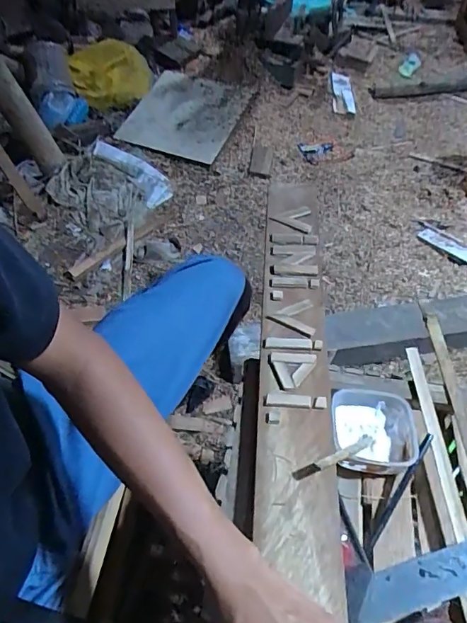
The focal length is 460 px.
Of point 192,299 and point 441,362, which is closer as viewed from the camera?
point 441,362

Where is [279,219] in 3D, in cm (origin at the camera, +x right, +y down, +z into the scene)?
(7.5, -14.8, 74.6)

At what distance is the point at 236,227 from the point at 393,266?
45.1 cm

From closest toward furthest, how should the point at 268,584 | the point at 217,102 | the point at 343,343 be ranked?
1. the point at 268,584
2. the point at 343,343
3. the point at 217,102

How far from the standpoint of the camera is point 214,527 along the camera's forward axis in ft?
1.30

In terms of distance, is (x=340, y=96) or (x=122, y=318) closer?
(x=122, y=318)

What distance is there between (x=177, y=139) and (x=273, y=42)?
0.54 m

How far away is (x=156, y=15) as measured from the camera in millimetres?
1808

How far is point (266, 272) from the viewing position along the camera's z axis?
671 millimetres

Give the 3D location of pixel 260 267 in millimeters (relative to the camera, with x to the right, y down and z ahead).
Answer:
(72, -120, 1257)

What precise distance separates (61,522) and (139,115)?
1.36m

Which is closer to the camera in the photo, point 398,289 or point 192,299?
point 192,299

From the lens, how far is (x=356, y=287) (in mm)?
1220

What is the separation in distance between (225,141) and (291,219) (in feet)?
2.82

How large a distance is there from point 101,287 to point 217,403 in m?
0.43

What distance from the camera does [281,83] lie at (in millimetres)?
1658

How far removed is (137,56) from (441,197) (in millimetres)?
1115

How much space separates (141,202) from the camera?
1342mm

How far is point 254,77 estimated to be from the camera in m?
1.60

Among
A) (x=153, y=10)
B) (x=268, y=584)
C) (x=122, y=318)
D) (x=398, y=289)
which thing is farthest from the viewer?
(x=153, y=10)

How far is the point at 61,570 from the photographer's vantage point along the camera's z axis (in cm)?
52.2

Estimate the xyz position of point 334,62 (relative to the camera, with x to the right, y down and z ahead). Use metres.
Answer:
(0.390, -0.962, 1.787)

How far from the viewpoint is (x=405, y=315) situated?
106.9cm
